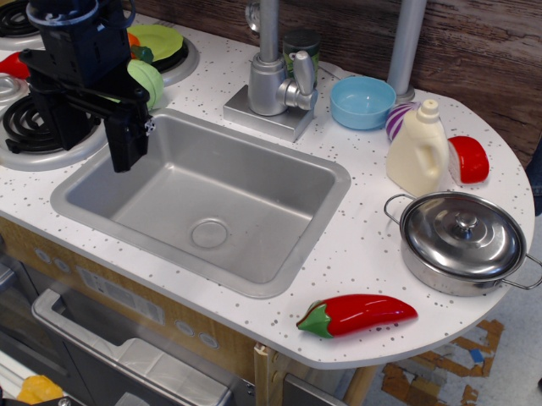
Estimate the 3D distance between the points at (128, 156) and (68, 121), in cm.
6.4
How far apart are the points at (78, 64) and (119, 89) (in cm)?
2.7
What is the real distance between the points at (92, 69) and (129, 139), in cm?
4.8
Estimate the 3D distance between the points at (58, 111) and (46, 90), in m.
0.020
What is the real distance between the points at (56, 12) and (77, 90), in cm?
5.0
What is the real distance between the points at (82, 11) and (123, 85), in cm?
4.9
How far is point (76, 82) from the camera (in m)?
0.320
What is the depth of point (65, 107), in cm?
36.7
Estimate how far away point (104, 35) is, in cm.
31.6
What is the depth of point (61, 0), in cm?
28.2
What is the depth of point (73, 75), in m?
0.317
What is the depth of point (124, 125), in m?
0.326
